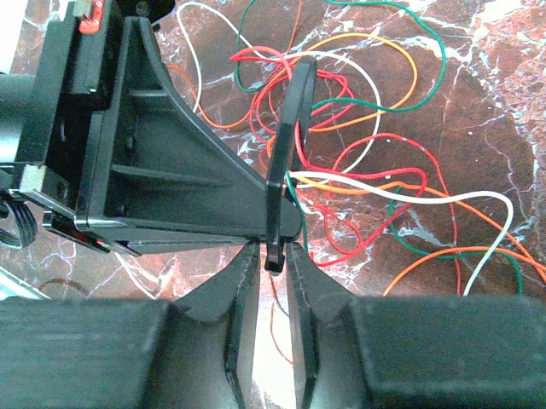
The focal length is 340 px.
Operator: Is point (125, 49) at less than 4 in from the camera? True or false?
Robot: false
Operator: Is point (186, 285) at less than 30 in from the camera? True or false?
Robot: true
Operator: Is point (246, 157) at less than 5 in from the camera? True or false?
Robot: false
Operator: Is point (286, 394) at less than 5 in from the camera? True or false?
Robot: false
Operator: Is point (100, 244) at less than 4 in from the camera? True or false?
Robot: false
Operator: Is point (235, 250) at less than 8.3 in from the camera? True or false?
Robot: false
